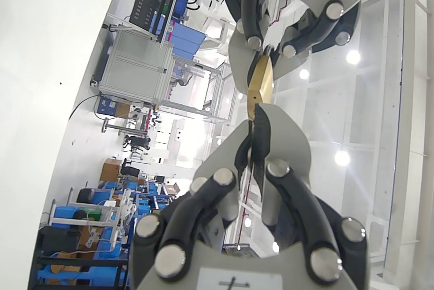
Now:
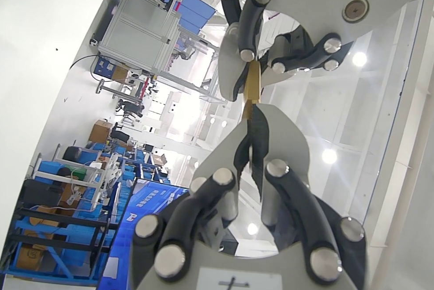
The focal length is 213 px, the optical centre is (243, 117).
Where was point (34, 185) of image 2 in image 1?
[52, 232]
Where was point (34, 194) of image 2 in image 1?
[53, 241]
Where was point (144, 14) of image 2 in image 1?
[138, 49]
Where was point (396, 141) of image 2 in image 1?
[406, 131]
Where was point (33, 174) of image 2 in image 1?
[50, 221]
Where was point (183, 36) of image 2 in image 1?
[179, 63]
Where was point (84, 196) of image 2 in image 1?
[102, 236]
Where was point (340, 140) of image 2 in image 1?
[349, 140]
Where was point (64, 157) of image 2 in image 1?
[77, 200]
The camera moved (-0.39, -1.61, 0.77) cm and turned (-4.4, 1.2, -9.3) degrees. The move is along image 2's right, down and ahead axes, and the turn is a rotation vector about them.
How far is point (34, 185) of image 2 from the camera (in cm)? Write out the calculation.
Match in image 1: (52, 232)
Lens distortion: too large to triangulate
Estimated depth ≈ 177.6 cm
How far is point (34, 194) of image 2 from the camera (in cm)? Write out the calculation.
Match in image 1: (53, 241)
Lens distortion: too large to triangulate
Estimated depth ≈ 177.8 cm
